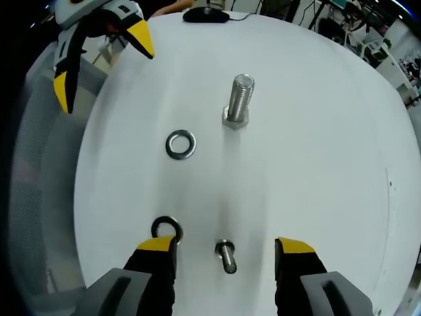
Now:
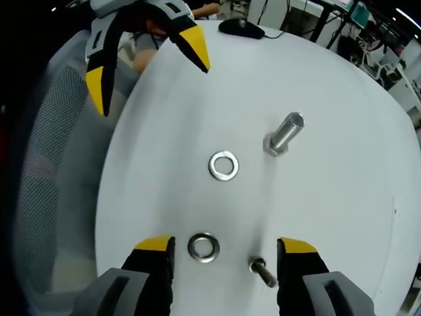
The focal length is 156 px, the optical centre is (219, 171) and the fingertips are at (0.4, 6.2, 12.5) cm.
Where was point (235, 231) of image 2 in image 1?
[198, 212]
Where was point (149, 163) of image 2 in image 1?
[114, 152]
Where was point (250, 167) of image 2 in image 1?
[209, 142]
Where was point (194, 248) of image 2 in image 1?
[158, 233]
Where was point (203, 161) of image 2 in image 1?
[162, 143]
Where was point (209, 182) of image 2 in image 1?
[168, 163]
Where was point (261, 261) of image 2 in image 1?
[228, 244]
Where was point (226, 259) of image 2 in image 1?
[191, 243]
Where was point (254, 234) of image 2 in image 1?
[219, 215]
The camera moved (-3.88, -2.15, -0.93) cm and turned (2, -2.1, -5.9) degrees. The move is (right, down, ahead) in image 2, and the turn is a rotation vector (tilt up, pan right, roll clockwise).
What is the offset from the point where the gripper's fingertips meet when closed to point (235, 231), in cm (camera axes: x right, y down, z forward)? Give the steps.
In image 1: (198, 212)
Lens distortion: small
Without the rotation = (198, 212) rotated by (-2, 2.1, 5.9) degrees = (199, 216)
Disparity in x = 199 − 235 = -36 px
Pixels from centre = 199 − 219 = -20 px
Depth = (focal length × move right − pixels from centre × move ahead) ÷ disparity = (156 × (-3.88) − (-20) × (-0.93)) ÷ (-36) = (-605.28 − 18.6) ÷ (-36) = -623.88 ÷ (-36) = 17.3 cm
Right of the camera ≈ 1.8 cm
Down from the camera ≈ 7.0 cm
From the fingertips = (right, down, depth) − fingertips = (1.8, 7.0, 17.3) − (0.4, 6.2, 12.5) = (1.4, 0.8, 4.8) cm
Between the fingers? no
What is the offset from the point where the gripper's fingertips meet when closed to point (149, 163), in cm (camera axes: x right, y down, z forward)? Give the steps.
In image 1: (114, 152)
Lens distortion: too large to triangulate
Depth ≈ 18.2 cm
Right of the camera ≈ -8.9 cm
Down from the camera ≈ -1.1 cm
From the fingertips = (right, down, depth) − fingertips = (-8.9, -1.1, 18.2) − (0.4, 6.2, 12.5) = (-9.3, -7.3, 5.7) cm
Between the fingers? no
